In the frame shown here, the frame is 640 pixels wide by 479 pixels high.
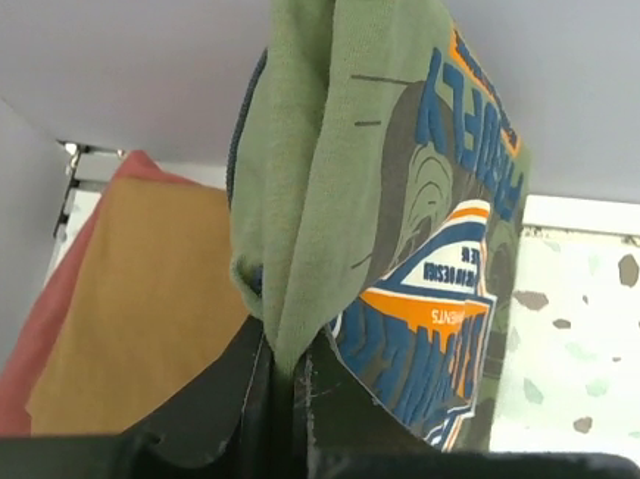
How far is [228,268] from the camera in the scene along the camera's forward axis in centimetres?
33.6

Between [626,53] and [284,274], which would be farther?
[626,53]

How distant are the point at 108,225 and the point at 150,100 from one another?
0.08 m

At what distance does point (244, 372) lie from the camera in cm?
9.9

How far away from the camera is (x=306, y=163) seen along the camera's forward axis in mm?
113

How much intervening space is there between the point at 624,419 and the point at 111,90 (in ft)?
1.17

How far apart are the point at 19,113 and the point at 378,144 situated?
1.225ft

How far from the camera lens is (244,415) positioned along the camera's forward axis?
0.268ft

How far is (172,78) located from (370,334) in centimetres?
22.9

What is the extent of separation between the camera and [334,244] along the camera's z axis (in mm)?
109

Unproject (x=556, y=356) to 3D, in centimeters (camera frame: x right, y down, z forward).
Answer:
(14.1, 6.9, 34.1)

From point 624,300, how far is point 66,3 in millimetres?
346

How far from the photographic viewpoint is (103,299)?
0.35 meters

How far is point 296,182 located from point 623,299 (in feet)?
0.99

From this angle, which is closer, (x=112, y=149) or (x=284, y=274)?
(x=284, y=274)

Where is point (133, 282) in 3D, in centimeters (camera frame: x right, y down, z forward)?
(-11.3, 2.6, 34.7)

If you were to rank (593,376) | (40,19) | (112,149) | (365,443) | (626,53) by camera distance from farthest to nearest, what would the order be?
(112,149) > (593,376) > (40,19) > (626,53) > (365,443)

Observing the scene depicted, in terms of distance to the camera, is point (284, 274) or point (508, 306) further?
point (508, 306)

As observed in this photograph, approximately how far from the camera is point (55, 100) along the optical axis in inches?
14.77

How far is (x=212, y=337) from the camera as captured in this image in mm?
325

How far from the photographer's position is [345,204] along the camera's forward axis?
0.11 metres

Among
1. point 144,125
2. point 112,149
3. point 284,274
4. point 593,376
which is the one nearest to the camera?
point 284,274

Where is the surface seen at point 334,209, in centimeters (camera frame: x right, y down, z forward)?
(0.3, -0.6, 10.8)
